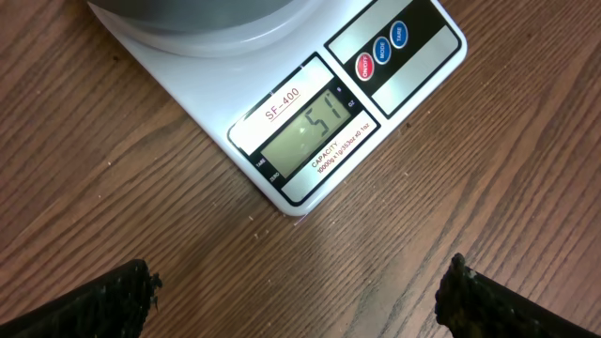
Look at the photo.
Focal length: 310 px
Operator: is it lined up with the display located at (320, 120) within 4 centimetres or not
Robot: yes
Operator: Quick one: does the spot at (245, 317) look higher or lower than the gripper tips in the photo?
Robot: lower
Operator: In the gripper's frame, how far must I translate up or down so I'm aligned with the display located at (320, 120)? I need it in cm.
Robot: up by 2.3 centimetres
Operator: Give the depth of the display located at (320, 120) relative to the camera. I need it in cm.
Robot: about 16.8 centimetres
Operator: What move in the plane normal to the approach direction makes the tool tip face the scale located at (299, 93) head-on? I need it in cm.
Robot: left by 0.1 centimetres, up by 3.6 centimetres
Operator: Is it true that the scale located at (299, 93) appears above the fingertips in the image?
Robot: yes
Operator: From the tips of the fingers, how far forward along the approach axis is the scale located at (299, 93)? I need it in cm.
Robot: about 9.7 centimetres
